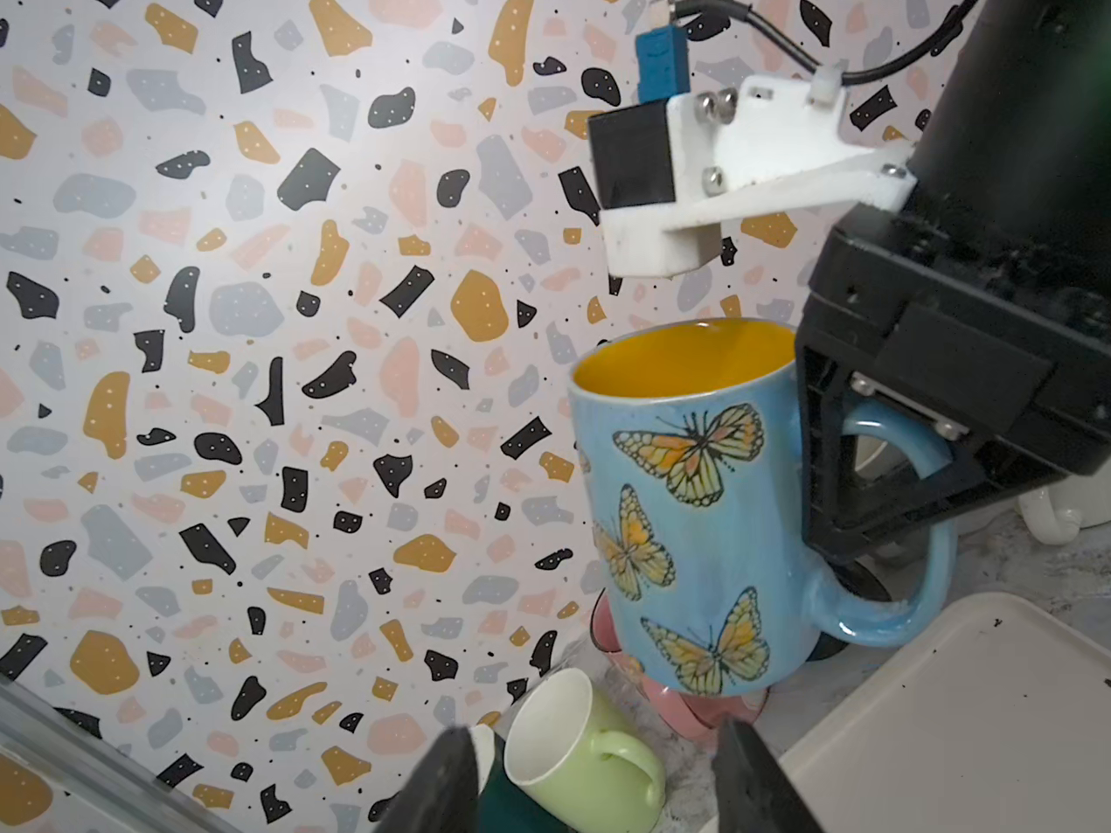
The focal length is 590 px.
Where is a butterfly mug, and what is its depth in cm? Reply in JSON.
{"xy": [727, 597], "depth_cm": 19.0}
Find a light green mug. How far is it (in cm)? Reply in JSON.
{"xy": [576, 757], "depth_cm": 38.8}
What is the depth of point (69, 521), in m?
0.557
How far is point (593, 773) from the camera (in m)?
0.393
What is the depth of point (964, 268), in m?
0.115
